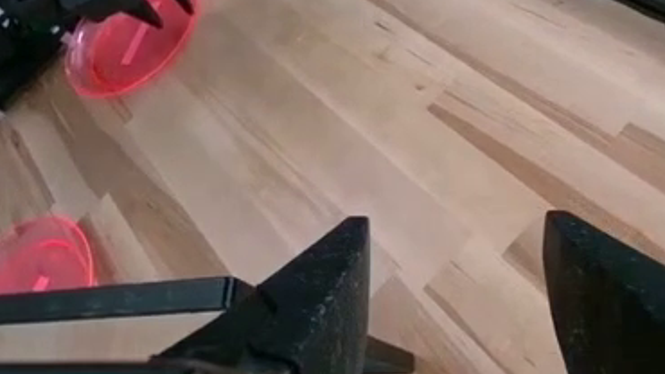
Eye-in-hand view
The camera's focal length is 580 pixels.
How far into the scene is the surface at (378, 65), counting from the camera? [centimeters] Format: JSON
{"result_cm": 44.3}
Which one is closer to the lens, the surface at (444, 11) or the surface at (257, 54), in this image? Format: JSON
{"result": "surface at (444, 11)"}
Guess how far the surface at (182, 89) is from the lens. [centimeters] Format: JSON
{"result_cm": 53.6}
